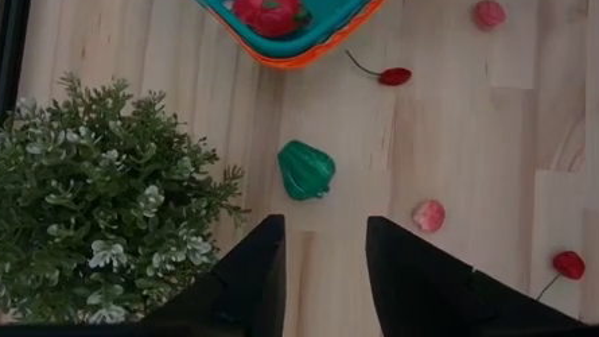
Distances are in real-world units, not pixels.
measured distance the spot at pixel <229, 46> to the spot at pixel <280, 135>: 10.5 centimetres
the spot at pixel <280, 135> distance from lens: 43.1 centimetres
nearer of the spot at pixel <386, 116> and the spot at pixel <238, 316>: The spot at pixel <238, 316>
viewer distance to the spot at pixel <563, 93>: 43.4 centimetres
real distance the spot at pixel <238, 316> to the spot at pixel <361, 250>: 37.3 centimetres
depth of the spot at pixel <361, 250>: 42.2 centimetres
